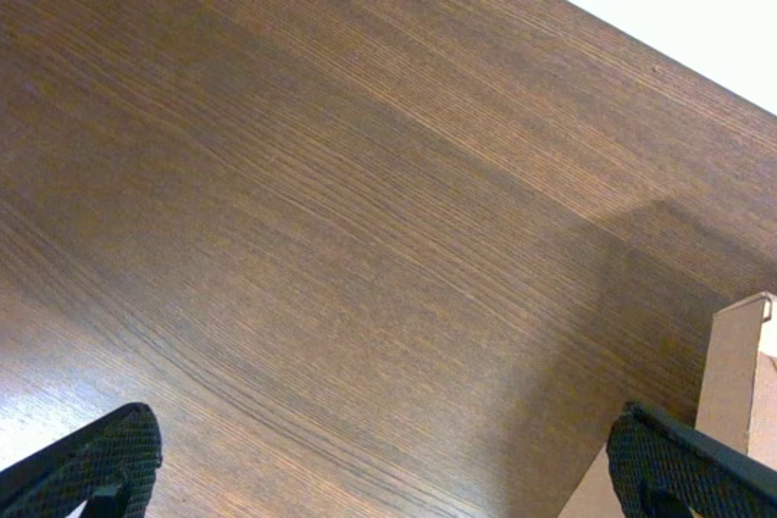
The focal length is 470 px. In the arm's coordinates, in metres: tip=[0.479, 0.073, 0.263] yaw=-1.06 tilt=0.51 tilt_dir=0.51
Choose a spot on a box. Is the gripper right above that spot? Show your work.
Box: pixel (776, 380)
Where the gripper would land: (391, 320)
Error right in the picture ≈ 0.267 m
Error up in the picture ≈ -0.035 m
Picture right, in the arm's axes = (cos(yaw), sin(yaw)) = (cos(-1.06), sin(-1.06)) = (0.489, -0.872)
Picture up, in the arm's axes = (-sin(yaw), cos(yaw)) = (0.872, 0.489)
Move = error right * picture right + error up * picture up = 0.267 * (0.489, -0.872) + (-0.035) * (0.872, 0.489) = (0.100, -0.250) m
Goal = tip + move = (0.479, 0.073) + (0.100, -0.250) = (0.579, -0.177) m
Distance to move = sqrt(0.100^2 + (-0.250)^2) = 0.269 m
Lined up (within 0.02 m)? 0.269 >= 0.02, so no
